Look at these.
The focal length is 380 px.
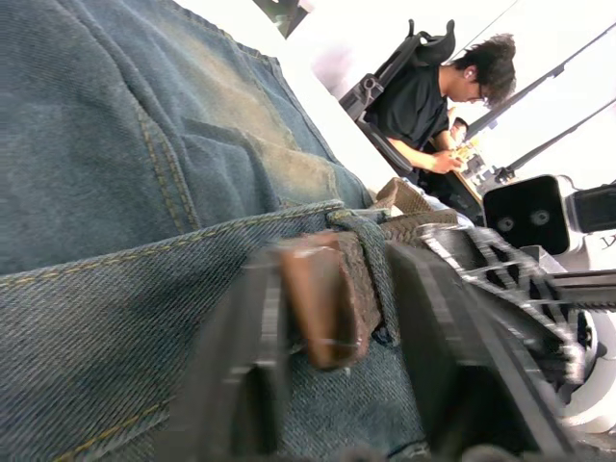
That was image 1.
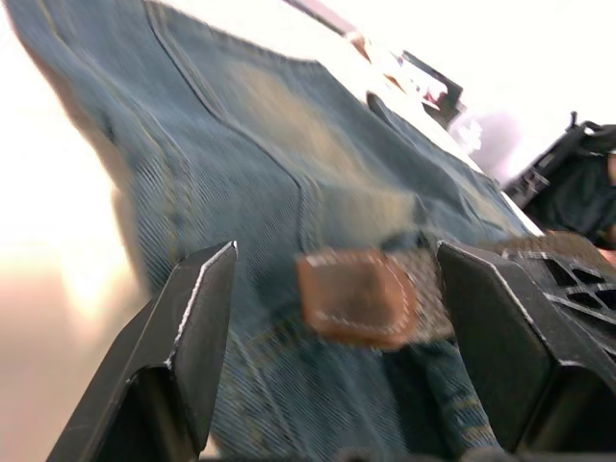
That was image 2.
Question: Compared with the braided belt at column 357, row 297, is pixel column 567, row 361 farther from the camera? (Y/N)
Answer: N

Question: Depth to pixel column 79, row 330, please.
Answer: ~8.8cm

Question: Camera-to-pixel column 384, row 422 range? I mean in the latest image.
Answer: ~12.8cm

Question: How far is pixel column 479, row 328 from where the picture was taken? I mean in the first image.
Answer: ~6.8cm

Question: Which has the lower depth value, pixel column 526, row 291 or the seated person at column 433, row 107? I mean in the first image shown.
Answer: pixel column 526, row 291

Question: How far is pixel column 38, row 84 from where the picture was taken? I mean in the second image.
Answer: ~13.1cm

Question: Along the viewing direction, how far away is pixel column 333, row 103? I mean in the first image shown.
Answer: ~59.7cm

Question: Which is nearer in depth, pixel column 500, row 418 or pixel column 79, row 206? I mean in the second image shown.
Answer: pixel column 500, row 418

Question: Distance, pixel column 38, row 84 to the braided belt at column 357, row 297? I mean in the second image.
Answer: ~13.1cm

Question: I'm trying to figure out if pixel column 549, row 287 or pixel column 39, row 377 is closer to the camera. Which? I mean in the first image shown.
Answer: pixel column 39, row 377

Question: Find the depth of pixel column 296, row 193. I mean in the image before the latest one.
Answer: ~25.9cm

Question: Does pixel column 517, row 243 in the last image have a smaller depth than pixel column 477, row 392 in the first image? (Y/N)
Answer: N

